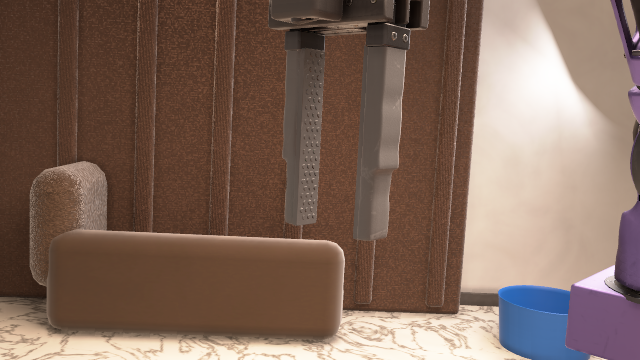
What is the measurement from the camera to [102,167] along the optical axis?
3154mm

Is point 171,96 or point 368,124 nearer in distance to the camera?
point 368,124

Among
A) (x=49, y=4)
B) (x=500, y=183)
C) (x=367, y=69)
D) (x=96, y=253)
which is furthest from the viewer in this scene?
(x=500, y=183)

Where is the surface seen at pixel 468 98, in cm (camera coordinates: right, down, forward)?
(79.2, -43.5, 319.7)

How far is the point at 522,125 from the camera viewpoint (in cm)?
346.8

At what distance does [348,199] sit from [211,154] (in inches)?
30.24

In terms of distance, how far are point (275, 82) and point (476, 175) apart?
4.230 ft

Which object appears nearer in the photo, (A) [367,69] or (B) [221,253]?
(A) [367,69]

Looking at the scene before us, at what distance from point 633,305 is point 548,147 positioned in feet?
9.848

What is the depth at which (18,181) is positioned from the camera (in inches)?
123.78

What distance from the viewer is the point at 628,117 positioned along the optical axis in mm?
3489

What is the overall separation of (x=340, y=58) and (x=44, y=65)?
1528 mm

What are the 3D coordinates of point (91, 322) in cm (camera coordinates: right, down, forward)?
(-104.4, 65.1, 273.9)

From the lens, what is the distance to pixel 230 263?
8.961 ft

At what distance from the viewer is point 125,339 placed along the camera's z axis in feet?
8.986

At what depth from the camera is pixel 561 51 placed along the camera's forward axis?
11.255 feet

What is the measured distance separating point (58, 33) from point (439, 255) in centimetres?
230.4

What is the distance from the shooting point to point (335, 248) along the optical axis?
278.7 centimetres

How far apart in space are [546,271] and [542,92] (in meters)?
1.057

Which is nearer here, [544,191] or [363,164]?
[363,164]

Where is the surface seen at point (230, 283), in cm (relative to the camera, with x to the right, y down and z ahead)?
(-40.9, 47.3, 274.1)

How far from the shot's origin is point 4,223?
3.165m

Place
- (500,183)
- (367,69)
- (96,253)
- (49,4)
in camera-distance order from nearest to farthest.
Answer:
(367,69) < (96,253) < (49,4) < (500,183)
